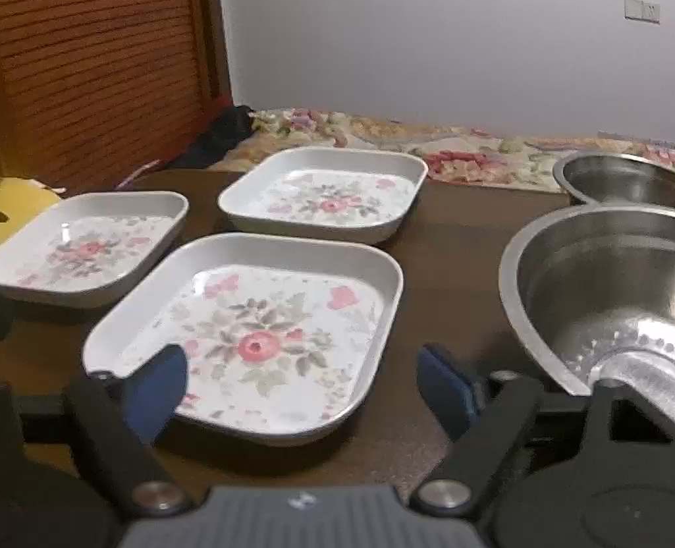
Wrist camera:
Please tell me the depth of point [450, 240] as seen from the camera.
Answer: about 0.318 m
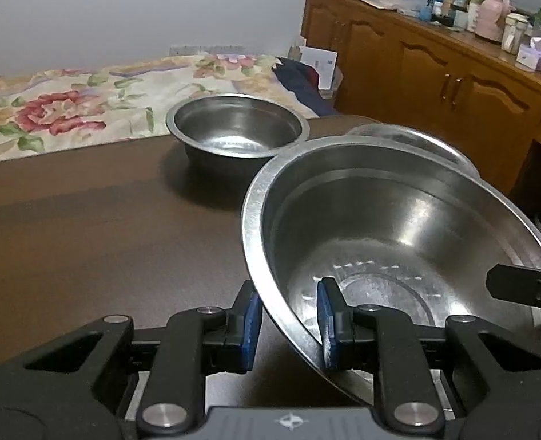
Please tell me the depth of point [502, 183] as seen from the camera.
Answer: about 1.226 m
